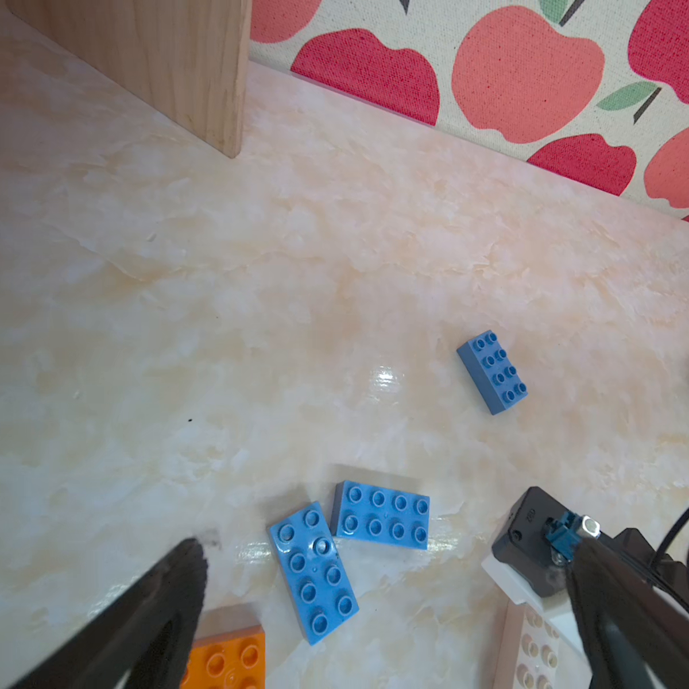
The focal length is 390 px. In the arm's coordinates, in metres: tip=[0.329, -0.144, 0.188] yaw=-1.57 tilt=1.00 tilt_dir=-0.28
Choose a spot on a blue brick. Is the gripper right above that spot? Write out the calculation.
Blue brick: at (324, 596)
Spot straight below the gripper: (287, 552)
Error right in the image ≈ 0.024 m
Error up in the image ≈ -0.022 m
Image right, in the arm's axes = (cos(yaw), sin(yaw)) = (cos(-1.57), sin(-1.57)) = (0.001, -1.000)
Image up, in the arm's axes = (-sin(yaw), cos(yaw)) = (1.000, 0.001)
Move = error right · image right + error up · image up = 0.024 · (0.001, -1.000) + (-0.022) · (1.000, 0.001) = (-0.022, -0.024) m
Target = tip + move = (0.329, -0.144) + (-0.022, -0.024) = (0.307, -0.168) m
Distance to move = √((-0.022)² + (-0.024)²) = 0.033 m
Lined up (within 0.02 m)? 0.033 ≥ 0.02, so no
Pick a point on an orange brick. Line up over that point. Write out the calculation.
Orange brick: at (228, 656)
Spot straight below the gripper: (287, 552)
Error right in the image ≈ -0.025 m
Error up in the image ≈ -0.044 m
Image right, in the arm's axes = (cos(yaw), sin(yaw)) = (cos(-1.57), sin(-1.57)) = (0.001, -1.000)
Image up, in the arm's axes = (-sin(yaw), cos(yaw)) = (1.000, 0.001)
Move = error right · image right + error up · image up = -0.025 · (0.001, -1.000) + (-0.044) · (1.000, 0.001) = (-0.044, 0.025) m
Target = tip + move = (0.329, -0.144) + (-0.044, 0.025) = (0.285, -0.119) m
Distance to move = √((-0.044)² + 0.025²) = 0.051 m
Lined up already (within 0.02 m)? 0.051 ≥ 0.02, so no
